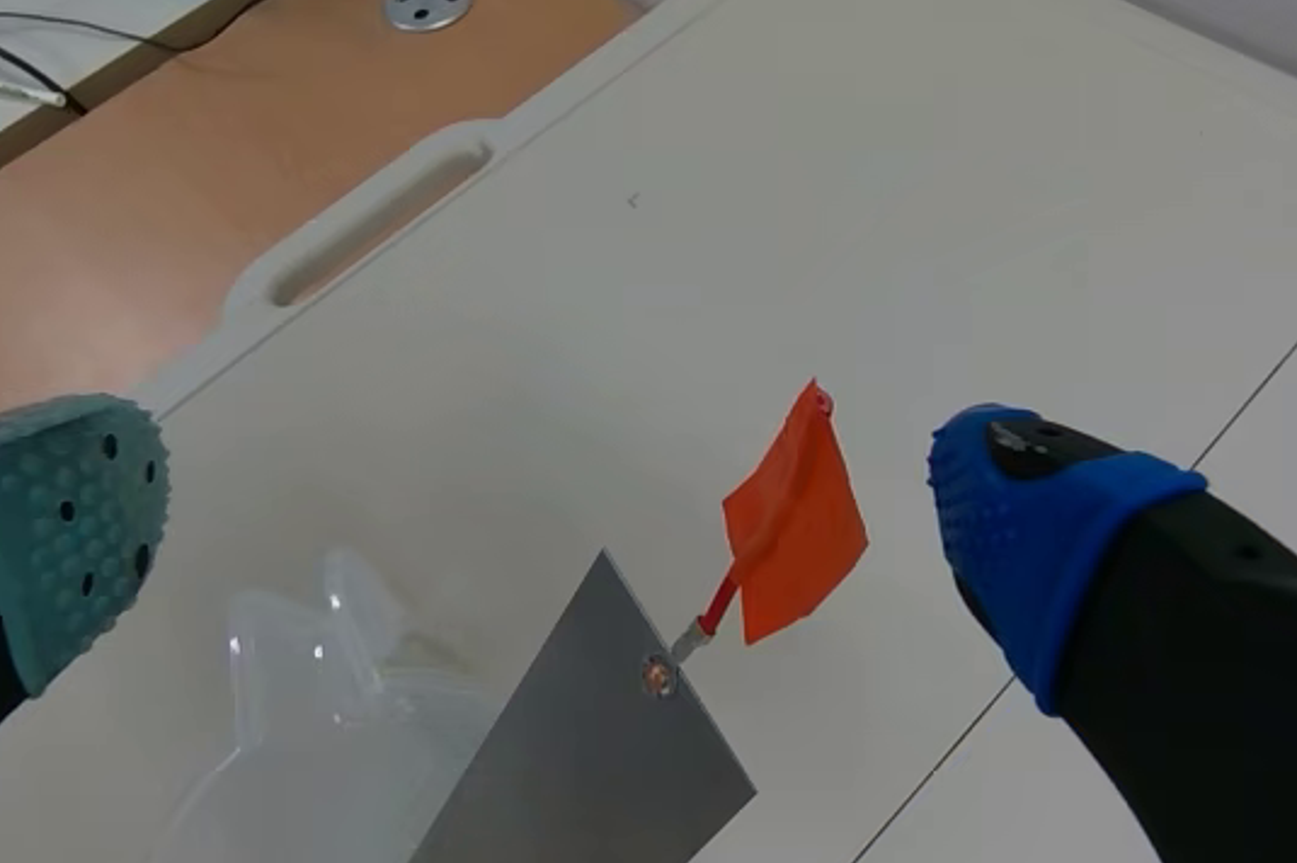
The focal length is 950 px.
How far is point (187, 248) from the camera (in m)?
0.674
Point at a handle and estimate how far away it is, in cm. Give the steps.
Location: (318, 253)
Edges: (228, 322), (495, 121)
Size in pixels = √((495 - 228)² + (322 - 121)²) = 334 px
Physical size ≈ 13.5 cm
Depth = focal length × physical size / size in pixels = 950 × 13.5 / 334 = 38.4 cm
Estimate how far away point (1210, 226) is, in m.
0.331
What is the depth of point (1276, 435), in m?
0.293
